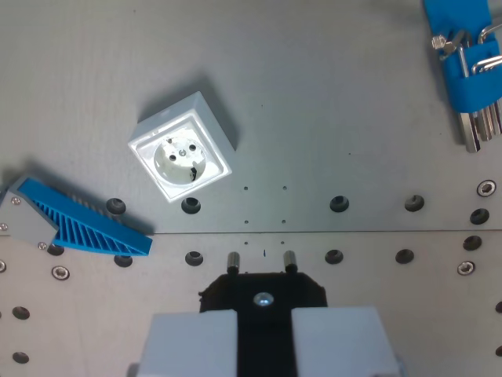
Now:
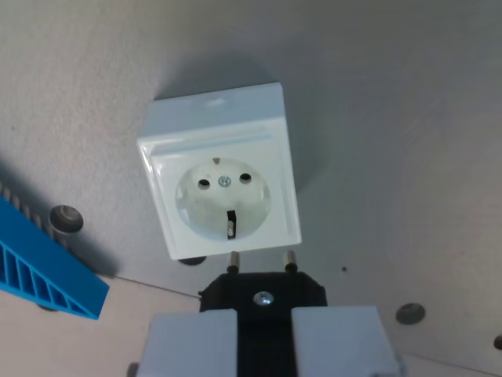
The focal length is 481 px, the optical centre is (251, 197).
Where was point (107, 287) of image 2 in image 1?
[151, 239]
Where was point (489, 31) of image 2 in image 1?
[298, 24]
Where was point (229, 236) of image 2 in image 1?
[192, 180]
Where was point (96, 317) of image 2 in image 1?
[147, 254]
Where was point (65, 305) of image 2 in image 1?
[127, 251]
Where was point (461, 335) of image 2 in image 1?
[380, 209]
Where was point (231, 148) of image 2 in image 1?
[173, 133]
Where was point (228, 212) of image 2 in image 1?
[191, 169]
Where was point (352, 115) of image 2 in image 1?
[245, 95]
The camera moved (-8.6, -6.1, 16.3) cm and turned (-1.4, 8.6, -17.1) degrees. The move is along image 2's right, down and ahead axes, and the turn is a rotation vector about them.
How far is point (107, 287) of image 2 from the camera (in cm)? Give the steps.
In image 1: (151, 239)
Lens distortion: small
Without the rotation = (151, 239) rotated by (1.4, -8.6, 17.1) degrees = (67, 185)
Disparity in y = 185 - 287 = -102 px
Pixels from centre = 185 - 197 = -12 px
Depth = (focal length * move down - pixels from centre * move ahead) / disparity = (481 * (-6.1) - (-12) * 16.3) / (-102) = (-2934.1 - (-195.6)) / (-102) = -2738.5 / (-102) = 26.8 cm
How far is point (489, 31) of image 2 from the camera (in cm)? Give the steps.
In image 1: (298, 24)
Lens distortion: small
Without the rotation = (298, 24) rotated by (1.4, -8.6, 17.1) degrees = (277, 24)
Disparity in x = 277 - 489 = -212 px
Pixels from centre = 277 - 251 = 26 px
Depth = (focal length * move right - pixels from centre * move ahead) / disparity = (481 * (-8.6) - 26 * 16.3) / (-212) = (-4136.6 - 423.8) / (-212) = -4560.4 / (-212) = 21.5 cm
